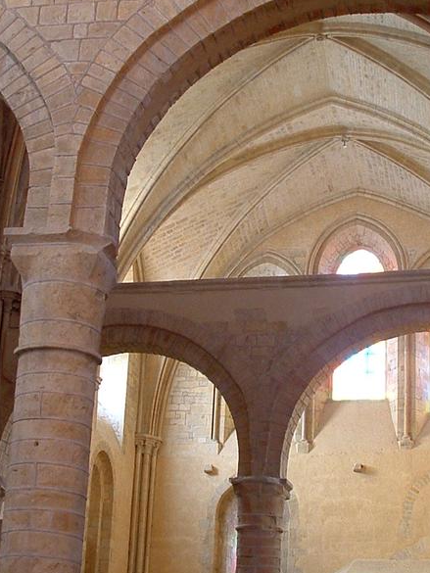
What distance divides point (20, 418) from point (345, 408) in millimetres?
14368

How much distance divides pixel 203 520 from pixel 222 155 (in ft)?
20.4

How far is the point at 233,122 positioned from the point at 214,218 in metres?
2.87

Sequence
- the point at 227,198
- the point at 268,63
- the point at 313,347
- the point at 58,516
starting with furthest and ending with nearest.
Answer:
the point at 227,198 > the point at 268,63 > the point at 313,347 > the point at 58,516

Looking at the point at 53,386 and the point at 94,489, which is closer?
the point at 53,386

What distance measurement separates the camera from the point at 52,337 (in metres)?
8.63

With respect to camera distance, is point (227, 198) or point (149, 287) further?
point (227, 198)

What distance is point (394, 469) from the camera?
2150 cm

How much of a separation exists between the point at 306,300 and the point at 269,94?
643 cm

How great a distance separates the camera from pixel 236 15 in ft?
30.6

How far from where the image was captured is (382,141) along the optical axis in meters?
21.3

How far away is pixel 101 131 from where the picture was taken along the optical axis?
9.15m

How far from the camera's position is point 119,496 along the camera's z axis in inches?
859

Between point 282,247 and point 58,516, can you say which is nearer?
point 58,516

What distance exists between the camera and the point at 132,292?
14.9 meters

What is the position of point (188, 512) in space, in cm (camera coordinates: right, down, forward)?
(-44, 380, 2245)

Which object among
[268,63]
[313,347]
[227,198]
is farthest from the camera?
[227,198]

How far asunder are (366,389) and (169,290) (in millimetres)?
8662

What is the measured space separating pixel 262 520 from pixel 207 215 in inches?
373

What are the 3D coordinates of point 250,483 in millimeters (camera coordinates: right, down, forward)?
(366, 2043, 13850)

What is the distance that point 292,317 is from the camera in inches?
564

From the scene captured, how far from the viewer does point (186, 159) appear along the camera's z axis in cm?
1996

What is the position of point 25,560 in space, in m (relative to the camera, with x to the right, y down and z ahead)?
(-1.15, 1.67, 8.16)
